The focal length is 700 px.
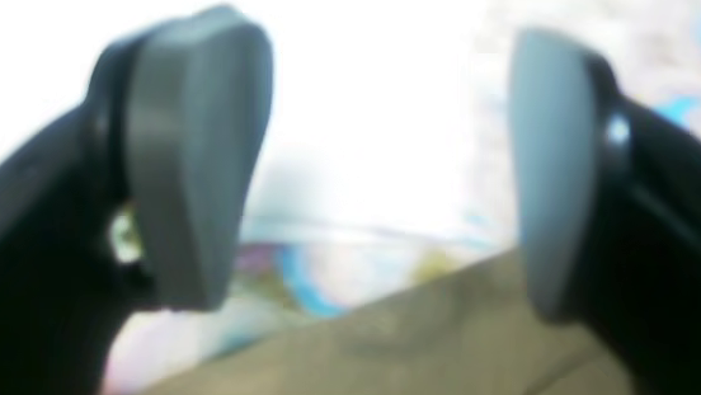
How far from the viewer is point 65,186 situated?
7.8cm

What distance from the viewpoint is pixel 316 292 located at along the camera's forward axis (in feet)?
0.704

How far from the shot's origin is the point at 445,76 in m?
0.219

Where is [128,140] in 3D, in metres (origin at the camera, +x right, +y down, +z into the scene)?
(-0.025, -0.007, 0.080)

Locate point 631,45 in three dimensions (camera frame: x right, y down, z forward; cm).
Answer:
(9.7, -5.3, 23.4)

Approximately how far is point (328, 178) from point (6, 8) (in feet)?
0.335

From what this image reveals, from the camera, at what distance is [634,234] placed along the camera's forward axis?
78mm

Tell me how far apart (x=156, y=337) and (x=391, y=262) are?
72mm

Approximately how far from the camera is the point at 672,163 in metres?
0.077

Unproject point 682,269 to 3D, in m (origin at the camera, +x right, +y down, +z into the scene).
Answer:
(0.034, 0.007, 0.071)

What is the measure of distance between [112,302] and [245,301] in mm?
122

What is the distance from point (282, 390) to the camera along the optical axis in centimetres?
96.0

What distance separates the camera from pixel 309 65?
20.9 centimetres

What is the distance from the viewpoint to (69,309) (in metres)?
0.080

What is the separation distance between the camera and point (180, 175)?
82 mm
